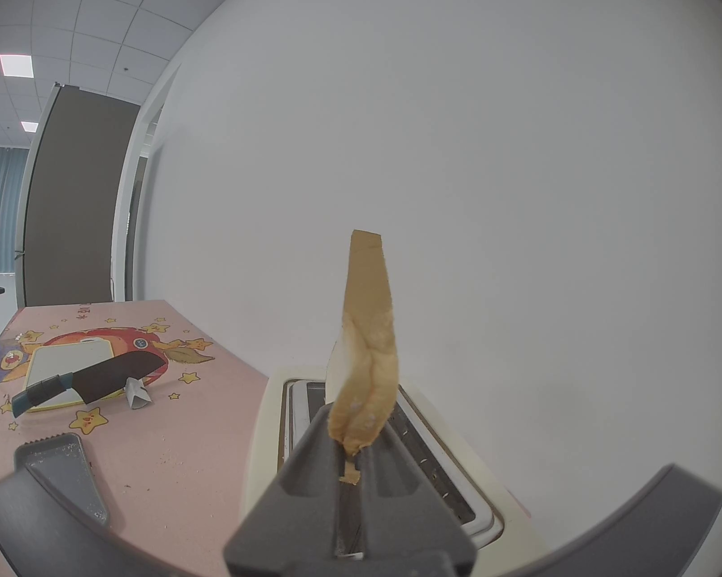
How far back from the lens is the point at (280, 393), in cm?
Estimated at 16.1 cm.

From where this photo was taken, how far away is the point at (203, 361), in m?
Around 0.437 m.

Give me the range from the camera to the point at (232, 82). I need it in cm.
Around 53.4 cm.

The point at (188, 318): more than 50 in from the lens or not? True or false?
False

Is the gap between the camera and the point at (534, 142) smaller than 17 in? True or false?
True

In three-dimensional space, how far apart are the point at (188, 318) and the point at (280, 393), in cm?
Roughly 69.1 cm in a straight line.

